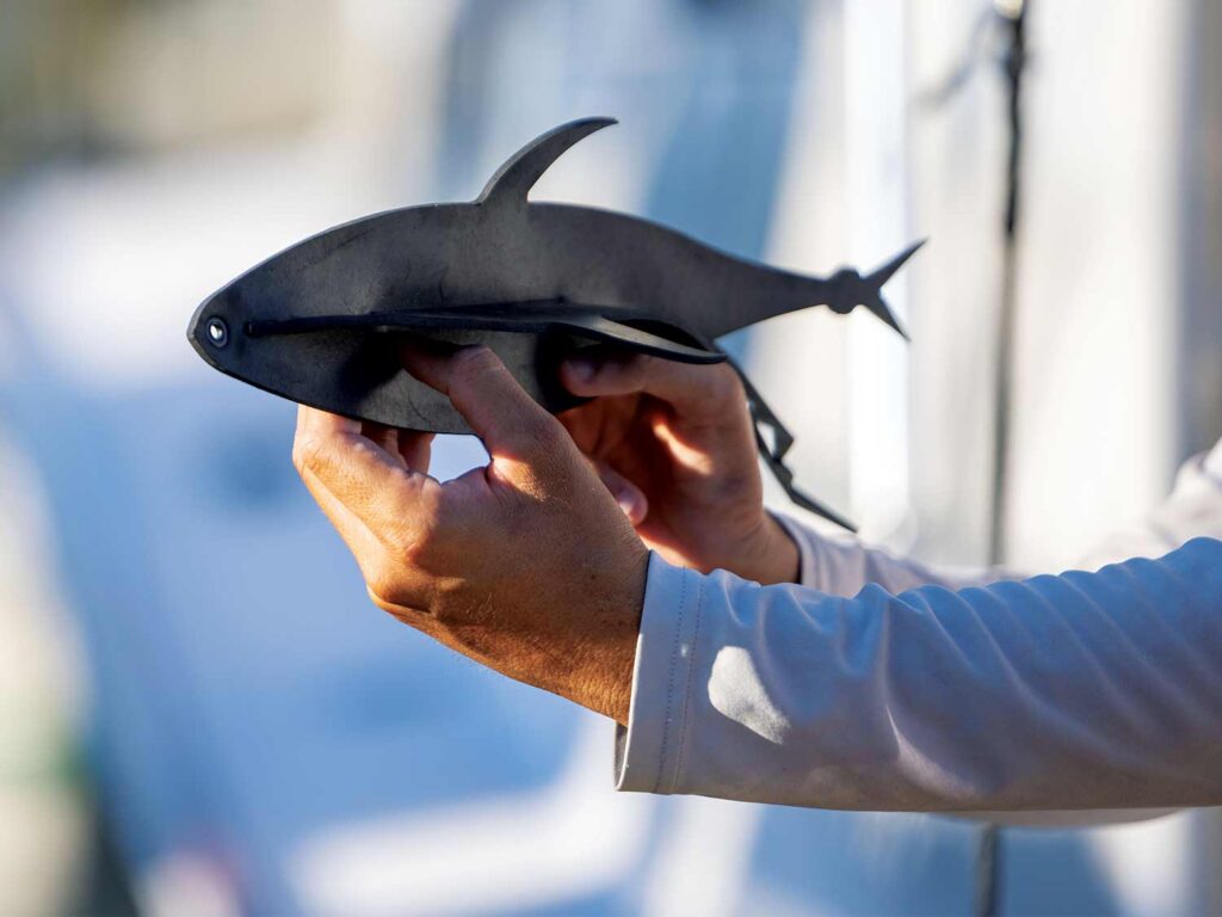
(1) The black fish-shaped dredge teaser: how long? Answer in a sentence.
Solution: Along its longest axis, the black fish-shaped dredge teaser measures 0.292 m.
